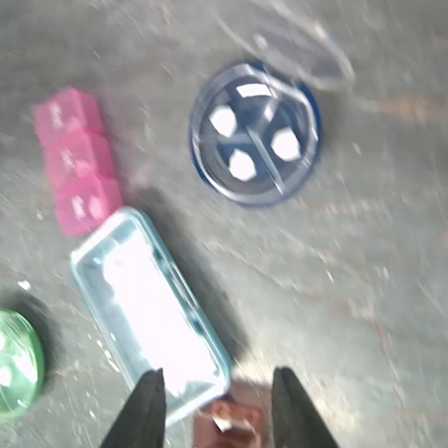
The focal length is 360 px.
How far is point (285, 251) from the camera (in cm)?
20.8
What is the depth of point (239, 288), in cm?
21.9
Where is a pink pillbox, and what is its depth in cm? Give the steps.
Pixel: (70, 112)
Edge pixels: (34, 124), (99, 106)
Apparent size = √((99 - 34)² + (124 - 106)²) = 67 px
Physical size ≈ 4.7 cm
Distance from the camera = focal length · physical size / apparent size = 360 · 4.7 / 67 = 25.3 cm
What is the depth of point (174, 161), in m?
0.23
